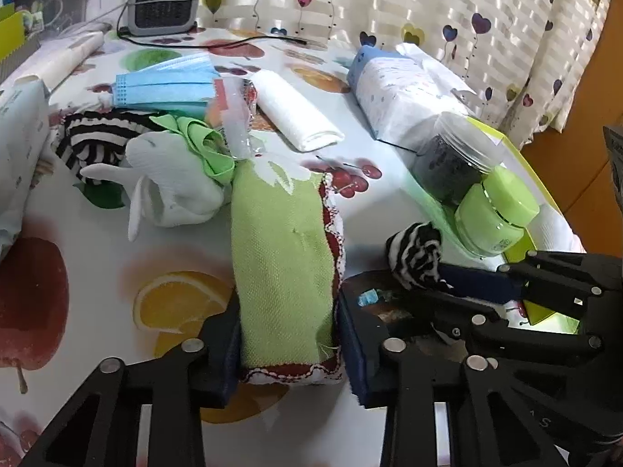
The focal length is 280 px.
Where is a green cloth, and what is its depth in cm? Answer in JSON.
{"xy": [282, 256], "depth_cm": 10.2}
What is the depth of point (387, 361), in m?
0.071
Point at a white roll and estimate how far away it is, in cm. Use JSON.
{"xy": [287, 108], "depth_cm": 21.2}
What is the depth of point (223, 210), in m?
0.159
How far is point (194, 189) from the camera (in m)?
0.115
